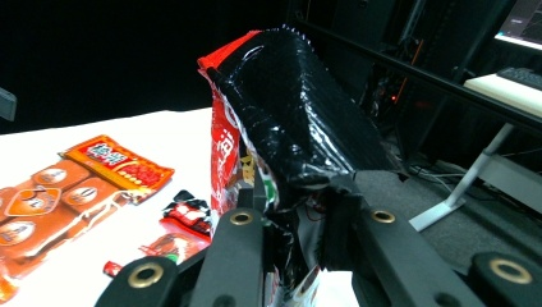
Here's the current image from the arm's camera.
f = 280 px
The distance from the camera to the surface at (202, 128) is 0.61 meters.
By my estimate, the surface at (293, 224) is 0.07 meters from the camera.
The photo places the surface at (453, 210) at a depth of 1.53 meters.
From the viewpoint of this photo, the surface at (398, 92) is 1.90 meters away.
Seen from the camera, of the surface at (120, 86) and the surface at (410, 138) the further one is the surface at (410, 138).
